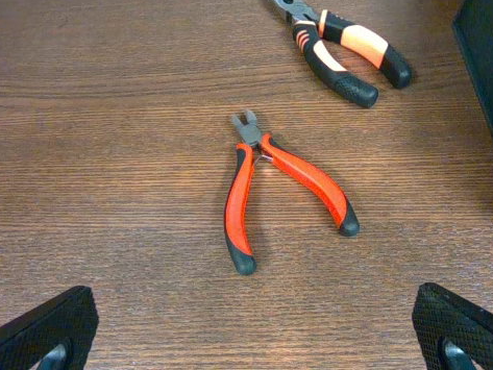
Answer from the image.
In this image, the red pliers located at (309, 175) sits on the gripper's right.
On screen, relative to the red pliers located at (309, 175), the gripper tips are lower.
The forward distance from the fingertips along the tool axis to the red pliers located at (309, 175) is 111mm.
